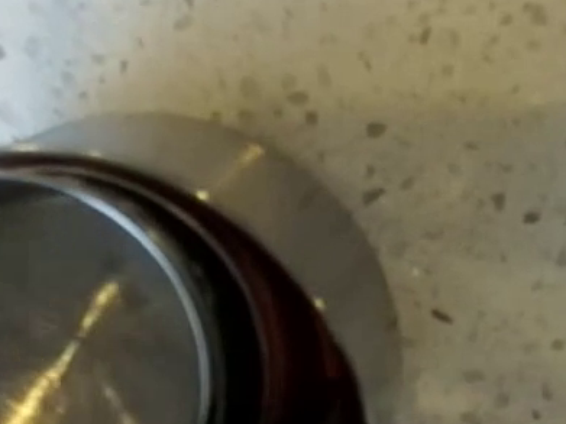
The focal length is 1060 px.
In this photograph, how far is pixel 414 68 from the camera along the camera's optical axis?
0.590ft

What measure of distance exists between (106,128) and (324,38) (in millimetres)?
39

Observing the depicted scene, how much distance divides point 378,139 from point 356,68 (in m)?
0.01

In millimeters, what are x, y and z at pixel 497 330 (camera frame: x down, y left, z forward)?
(22, -39, 189)

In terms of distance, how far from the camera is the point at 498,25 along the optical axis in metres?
0.17

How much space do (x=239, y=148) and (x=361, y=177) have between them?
0.071 feet

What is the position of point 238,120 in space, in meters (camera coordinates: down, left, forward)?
(-0.016, 0.007, 0.190)

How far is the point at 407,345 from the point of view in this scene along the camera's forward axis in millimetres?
195

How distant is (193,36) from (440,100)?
0.04 metres

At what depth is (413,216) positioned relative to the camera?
0.19m

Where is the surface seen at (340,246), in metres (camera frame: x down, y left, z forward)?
(0.006, -0.010, 0.180)

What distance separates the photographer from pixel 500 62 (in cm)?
17.6

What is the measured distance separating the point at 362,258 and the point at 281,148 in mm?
24

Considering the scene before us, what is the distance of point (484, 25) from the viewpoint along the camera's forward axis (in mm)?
175

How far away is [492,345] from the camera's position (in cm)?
19.1

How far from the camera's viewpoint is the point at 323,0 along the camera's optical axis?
18.1 cm

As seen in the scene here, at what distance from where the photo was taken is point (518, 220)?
18.3 centimetres
